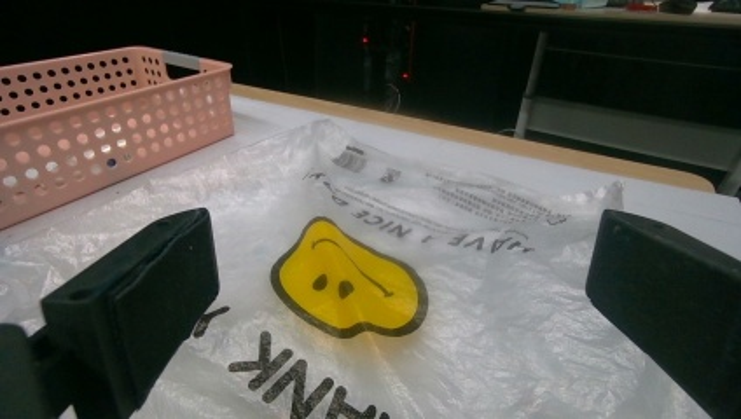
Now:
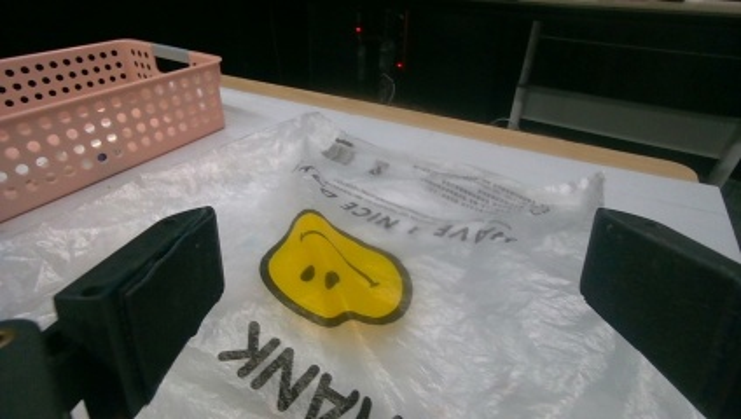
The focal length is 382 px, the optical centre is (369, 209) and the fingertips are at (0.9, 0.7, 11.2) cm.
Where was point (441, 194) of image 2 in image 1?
[454, 203]
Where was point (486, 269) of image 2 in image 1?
[504, 280]
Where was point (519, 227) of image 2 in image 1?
[537, 237]
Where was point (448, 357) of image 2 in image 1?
[467, 371]
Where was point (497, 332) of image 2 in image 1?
[518, 346]
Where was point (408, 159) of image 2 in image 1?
[420, 167]
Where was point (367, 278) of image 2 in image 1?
[382, 288]
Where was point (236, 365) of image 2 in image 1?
[247, 377]
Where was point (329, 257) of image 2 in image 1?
[342, 266]
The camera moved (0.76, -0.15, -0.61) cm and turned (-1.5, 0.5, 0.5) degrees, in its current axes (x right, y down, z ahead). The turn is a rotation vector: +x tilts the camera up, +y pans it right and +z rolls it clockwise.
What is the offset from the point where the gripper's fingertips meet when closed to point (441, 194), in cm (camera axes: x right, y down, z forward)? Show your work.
In image 1: (454, 203)
Lens distortion: small
With the camera's turn undone = (454, 203) rotated by (1.5, -0.5, -0.5) degrees = (450, 192)
Disparity in x = 450 − 441 = 9 px, too small to triangulate
Depth ≈ 32.6 cm
Right of the camera = (x − centre x) × depth / focal length = (441 − 369) × 32.6 / 382 = 6.1 cm
Down from the camera = (y − centre y) × depth / focal length = (194 − 209) × 32.6 / 382 = -1.3 cm
Offset = (right, down, depth) − fingertips = (6.1, -1.3, 32.6) − (0.9, 0.7, 11.2) = (5.2, -2.0, 21.4) cm
Between the fingers? no
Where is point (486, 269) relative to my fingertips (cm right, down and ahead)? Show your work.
In image 1: (504, 280)
Lens distortion: small
With the camera's turn undone = (504, 280) rotated by (1.5, -0.5, -0.5) degrees = (500, 268)
Disparity in x = 500 − 486 = 14 px
Pixels from centre = 500 − 369 = 131 px
Depth = (focal length × move right − pixels from centre × move ahead) / disparity = (382 × 0.76 − 131 × (-0.61)) / 14 = (290.32 − (-79.91)) / 14 = 370.23 / 14 = 26.4 cm
Right of the camera = (x − centre x) × depth / focal length = (486 − 369) × 26.4 / 382 = 8.1 cm
Down from the camera = (y − centre y) × depth / focal length = (269 − 209) × 26.4 / 382 = 4.1 cm
Offset = (right, down, depth) − fingertips = (8.1, 4.1, 26.4) − (0.9, 0.7, 11.2) = (7.2, 3.4, 15.2) cm
Between the fingers? no
